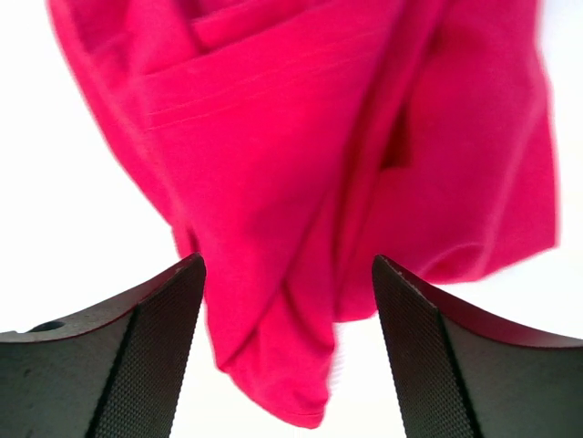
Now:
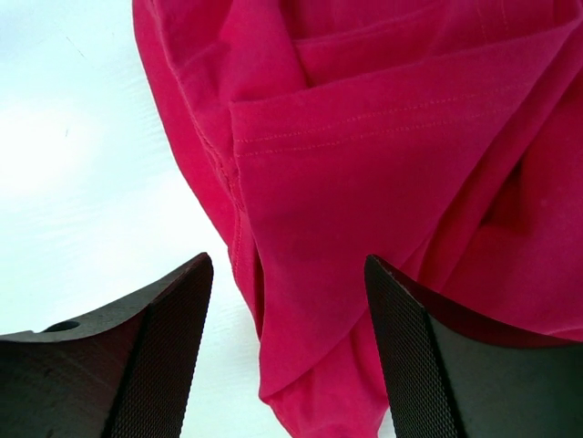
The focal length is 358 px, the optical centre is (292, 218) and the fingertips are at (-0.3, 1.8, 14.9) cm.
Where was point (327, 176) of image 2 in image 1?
[232, 138]
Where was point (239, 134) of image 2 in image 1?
[147, 108]
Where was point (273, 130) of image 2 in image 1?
[176, 100]
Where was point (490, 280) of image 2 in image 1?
[394, 217]
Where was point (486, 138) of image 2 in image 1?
[359, 83]
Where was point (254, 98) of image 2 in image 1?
[152, 71]
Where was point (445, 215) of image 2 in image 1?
[347, 163]
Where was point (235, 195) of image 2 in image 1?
[161, 170]
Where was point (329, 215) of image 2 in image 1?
[242, 174]
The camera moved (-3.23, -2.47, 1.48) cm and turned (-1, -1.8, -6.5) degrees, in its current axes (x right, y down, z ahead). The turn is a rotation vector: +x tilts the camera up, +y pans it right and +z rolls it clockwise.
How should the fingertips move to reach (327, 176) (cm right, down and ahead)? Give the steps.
In image 1: (232, 138)
Lens distortion: small
With the camera's turn undone = (232, 138) rotated by (1, 1.8, 6.5) degrees = (253, 126)
Disparity in x = 253 - 327 = -74 px
Pixels from centre = 253 - 292 = -39 px
Depth = (focal length × move right - pixels from centre × move ahead) / disparity = (358 × (-3.23) - (-39) × 1.48) / (-74) = (-1156.34 - (-57.72)) / (-74) = -1098.62 / (-74) = 14.8 cm
Right of the camera = (x - centre x) × depth / focal length = (327 - 292) × 14.8 / 358 = 1.4 cm
Down from the camera = (y - centre y) × depth / focal length = (176 - 218) × 14.8 / 358 = -1.7 cm
Offset = (right, down, depth) - fingertips = (1.4, -1.7, 14.8) - (-0.3, 1.8, 14.9) = (1.7, -3.5, -0.1) cm
Would closing now pinch that exact spot? no
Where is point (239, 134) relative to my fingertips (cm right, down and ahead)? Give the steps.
In image 1: (147, 108)
Lens distortion: small
With the camera's turn undone = (147, 108) rotated by (1, 1.8, 6.5) degrees = (173, 87)
Disparity in x = 173 - 239 = -66 px
Pixels from centre = 173 - 292 = -119 px
Depth = (focal length × move right - pixels from centre × move ahead) / disparity = (358 × (-3.23) - (-119) × 1.48) / (-66) = (-1156.34 - (-176.12)) / (-66) = -980.22 / (-66) = 14.9 cm
Right of the camera = (x - centre x) × depth / focal length = (239 - 292) × 14.9 / 358 = -2.2 cm
Down from the camera = (y - centre y) × depth / focal length = (134 - 218) × 14.9 / 358 = -3.5 cm
Offset = (right, down, depth) - fingertips = (-2.2, -3.5, 14.9) - (-0.3, 1.8, 14.9) = (-1.9, -5.3, 0.0) cm
Would closing now pinch that exact spot? no
